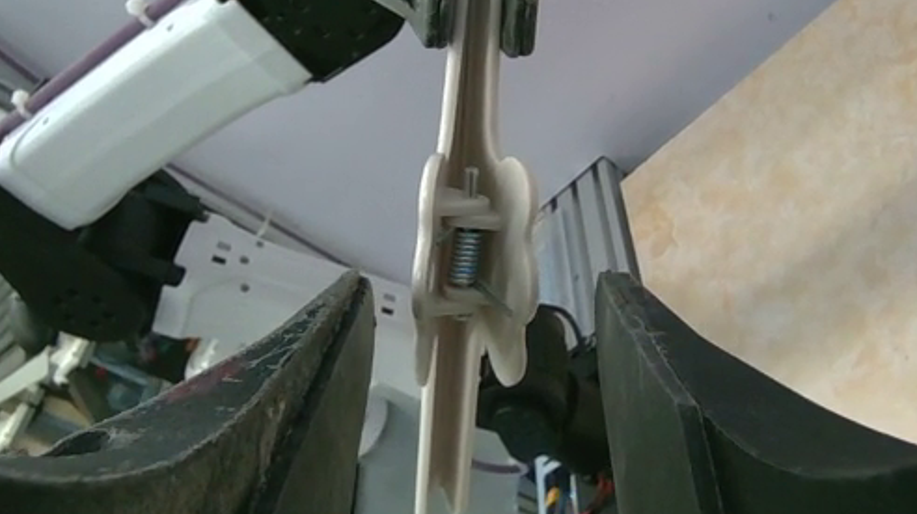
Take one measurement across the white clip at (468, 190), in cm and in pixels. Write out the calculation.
Actual size ≈ 2.1 cm
Endpoints: (421, 190), (535, 192)
Size in the image = sqrt((535 - 421)^2 + (192 - 190)^2) = 114 px
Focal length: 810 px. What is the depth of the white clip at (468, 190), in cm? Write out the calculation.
Depth = focal length * actual size / size in the image = 810 * 2.1 / 114 = 14.9 cm
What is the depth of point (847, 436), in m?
0.07
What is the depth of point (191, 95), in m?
0.38
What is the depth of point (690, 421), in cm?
8.0
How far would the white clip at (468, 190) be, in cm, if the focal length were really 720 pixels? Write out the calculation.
Depth = focal length * actual size / size in the image = 720 * 2.1 / 114 = 13.3 cm
